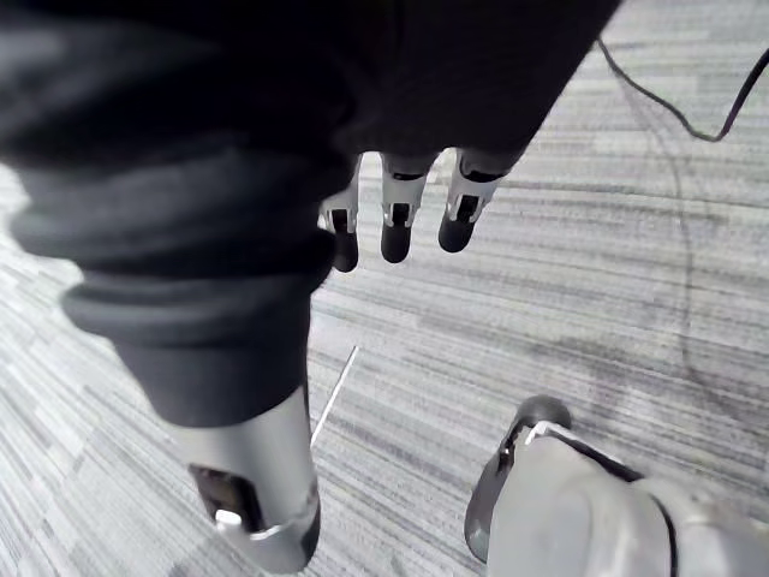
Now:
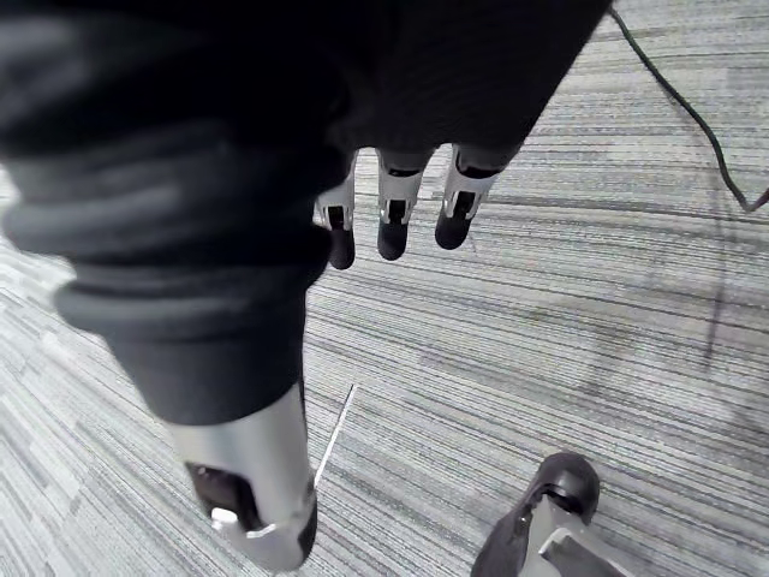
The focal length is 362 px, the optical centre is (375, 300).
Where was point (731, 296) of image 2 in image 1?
[694, 263]
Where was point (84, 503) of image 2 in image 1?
[87, 460]
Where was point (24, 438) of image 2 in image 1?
[29, 403]
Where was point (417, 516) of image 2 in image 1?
[410, 457]
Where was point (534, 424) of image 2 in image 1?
[518, 375]
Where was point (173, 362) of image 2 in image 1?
on the gripper
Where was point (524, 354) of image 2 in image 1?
[512, 315]
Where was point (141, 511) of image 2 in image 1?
[145, 465]
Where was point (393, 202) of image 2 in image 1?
on the gripper
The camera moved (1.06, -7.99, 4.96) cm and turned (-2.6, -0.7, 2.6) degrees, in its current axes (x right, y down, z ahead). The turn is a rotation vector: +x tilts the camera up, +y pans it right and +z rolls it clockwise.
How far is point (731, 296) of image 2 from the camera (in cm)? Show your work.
Same point in image 1: (694, 263)
Lens distortion: small
Without the rotation = (694, 263) rotated by (2.6, 0.7, -2.6) degrees = (702, 231)
Disparity in y = 231 - 296 = -65 px
Pixels from centre = 231 - 300 = -69 px
Depth = (focal length * move down - pixels from centre * move ahead) / disparity = (362 * (-7.99) - (-69) * 4.96) / (-65) = (-2892.38 - (-342.24)) / (-65) = -2550.14 / (-65) = 39.2 cm
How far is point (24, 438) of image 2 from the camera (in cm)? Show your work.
Same point in image 1: (29, 403)
Lens distortion: small
Without the rotation = (29, 403) rotated by (2.6, 0.7, -2.6) degrees = (46, 399)
Disparity in y = 399 - 438 = -39 px
Pixels from centre = 399 - 300 = 99 px
Depth = (focal length * move down - pixels from centre * move ahead) / disparity = (362 * (-7.99) - 99 * 4.96) / (-39) = (-2892.38 - 491.04) / (-39) = -3383.42 / (-39) = 86.8 cm
